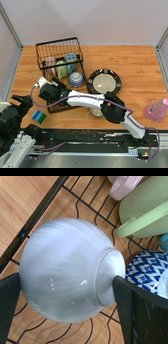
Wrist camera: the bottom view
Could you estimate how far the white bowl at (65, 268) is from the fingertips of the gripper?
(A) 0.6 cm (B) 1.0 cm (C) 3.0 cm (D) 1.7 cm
C
